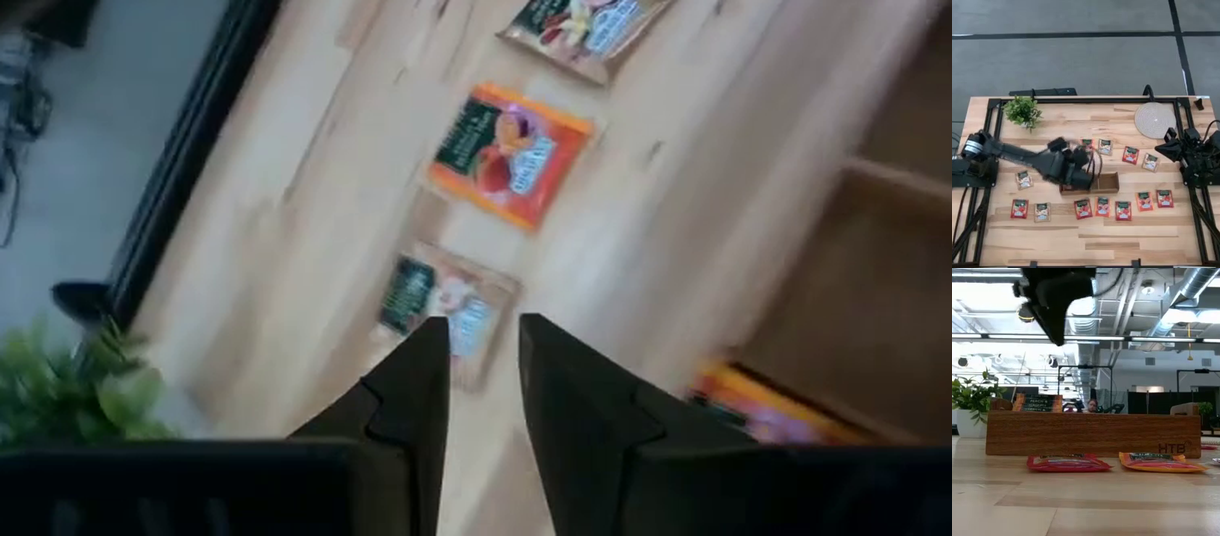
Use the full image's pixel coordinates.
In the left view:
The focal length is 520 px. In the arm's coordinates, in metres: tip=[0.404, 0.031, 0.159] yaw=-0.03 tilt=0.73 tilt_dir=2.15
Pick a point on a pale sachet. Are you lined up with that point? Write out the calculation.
Pale sachet: pixel (444, 301)
Going straight down, the gripper lands at: (613, 359)
Gap right in the image ≈ -0.089 m
Gap up in the image ≈ 0.033 m
Image right, in the arm's axes = (cos(yaw), sin(yaw)) = (cos(-0.03), sin(-0.03)) = (1.000, -0.030)
Image up, in the arm's axes = (-sin(yaw), cos(yaw)) = (0.030, 1.000)
Move = gap right · image right + gap up · image up = -0.089 · (1.000, -0.030) + 0.033 · (0.030, 1.000) = (-0.088, 0.036) m
Goal = tip + move = (0.404, 0.031) + (-0.088, 0.036) = (0.316, 0.067) m
Length of the move = √((-0.088)² + 0.036²) = 0.095 m
Lined up (within 0.02 m)? 0.095 ≥ 0.02, so no
